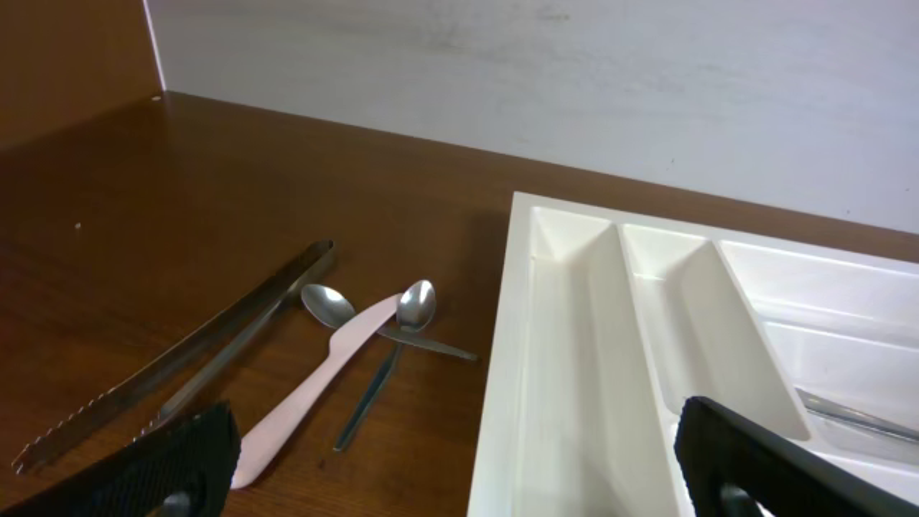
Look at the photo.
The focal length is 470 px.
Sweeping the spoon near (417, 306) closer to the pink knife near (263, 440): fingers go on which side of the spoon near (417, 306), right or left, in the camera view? right
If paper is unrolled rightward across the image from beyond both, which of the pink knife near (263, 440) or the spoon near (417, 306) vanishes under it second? the spoon
